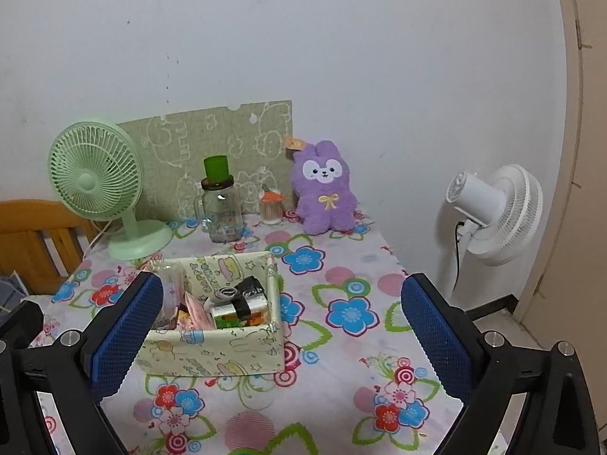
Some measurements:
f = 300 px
Should a rope on the white floor fan be pulled rightwards to centre it in the frame?
no
After rotating the picture a whole turn, is the purple plush rabbit on the left or right of the white floor fan?
left
